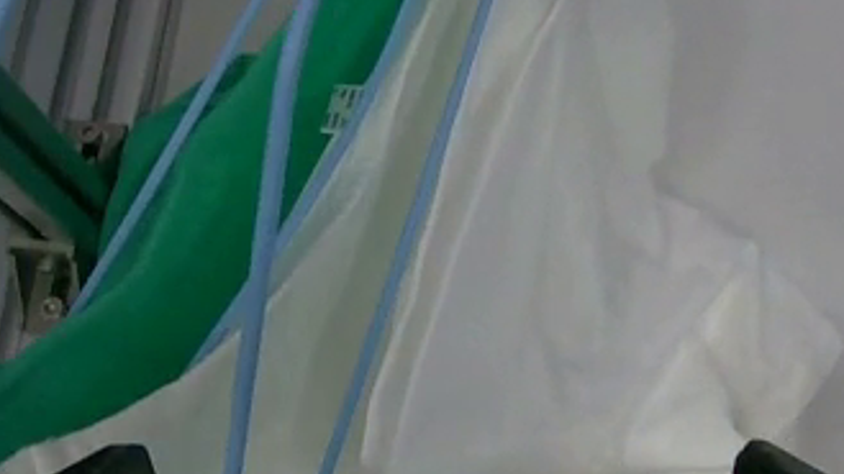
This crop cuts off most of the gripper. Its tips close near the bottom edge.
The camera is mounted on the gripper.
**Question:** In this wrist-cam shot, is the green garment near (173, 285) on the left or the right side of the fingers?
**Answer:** Left.

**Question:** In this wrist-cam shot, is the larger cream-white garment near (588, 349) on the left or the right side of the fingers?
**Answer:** Right.

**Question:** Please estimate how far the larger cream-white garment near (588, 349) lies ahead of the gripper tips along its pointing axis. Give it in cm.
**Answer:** 23.1 centimetres.

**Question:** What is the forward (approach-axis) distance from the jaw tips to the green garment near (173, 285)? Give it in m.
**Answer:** 0.091 metres.

